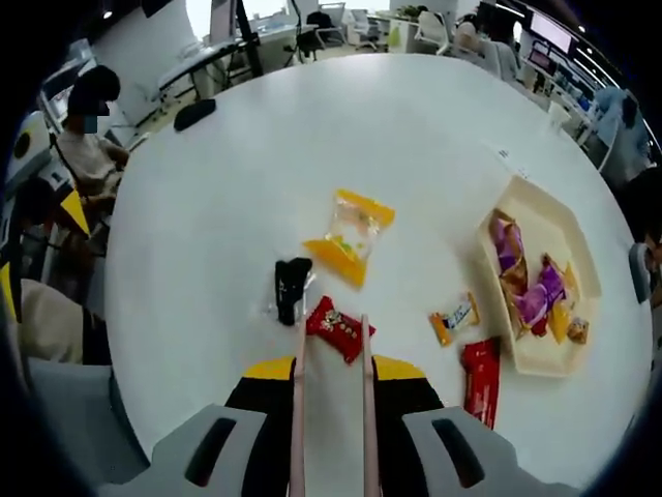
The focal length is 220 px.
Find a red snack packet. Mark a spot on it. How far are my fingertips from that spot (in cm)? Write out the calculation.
Where the fingertips would meet: at (352, 345), depth ≈ 12.8 cm
Red snack packet: at (327, 323), depth ≈ 14.6 cm
Ahead = object depth − fingertip depth = 14.6 − 12.8 = 1.8 cm
Right of the fingertips ≈ -1.6 cm
Down from the fingertips ≈ -0.9 cm
Straight-line distance = √(ahead² + right² + down²) = √(1.8² + (-1.6)² + (-0.9)²) = 2.6 cm
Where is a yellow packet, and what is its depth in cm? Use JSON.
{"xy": [343, 251], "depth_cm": 15.4}
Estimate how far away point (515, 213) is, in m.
0.174
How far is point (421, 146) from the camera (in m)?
0.225
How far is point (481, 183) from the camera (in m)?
0.199
